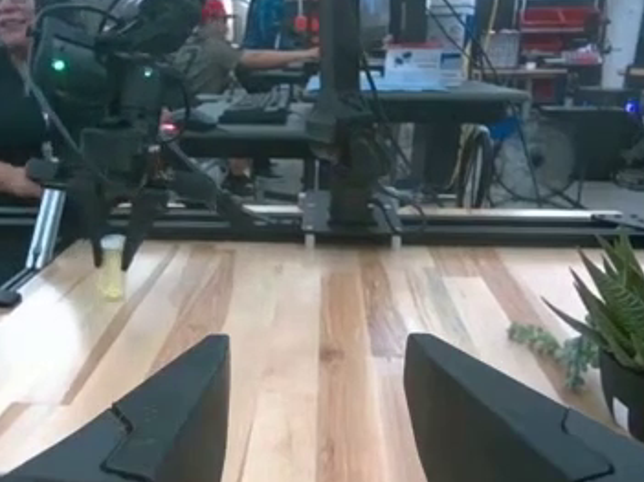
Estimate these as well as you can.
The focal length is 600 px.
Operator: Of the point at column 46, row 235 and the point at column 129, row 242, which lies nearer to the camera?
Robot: The point at column 129, row 242.
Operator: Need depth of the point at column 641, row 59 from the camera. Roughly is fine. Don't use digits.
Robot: Four thousand three hundred sixteen millimetres.
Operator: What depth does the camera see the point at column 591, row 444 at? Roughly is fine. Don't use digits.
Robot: Sixty-eight millimetres.
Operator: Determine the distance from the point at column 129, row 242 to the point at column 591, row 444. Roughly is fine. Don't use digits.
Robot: Five hundred forty-five millimetres.
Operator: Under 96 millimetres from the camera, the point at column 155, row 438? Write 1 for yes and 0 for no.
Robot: 1
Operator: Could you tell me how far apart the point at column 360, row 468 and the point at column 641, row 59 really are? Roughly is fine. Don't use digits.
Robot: Four thousand six hundred ninety-four millimetres.
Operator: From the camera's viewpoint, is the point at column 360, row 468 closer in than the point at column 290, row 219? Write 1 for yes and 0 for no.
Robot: 1
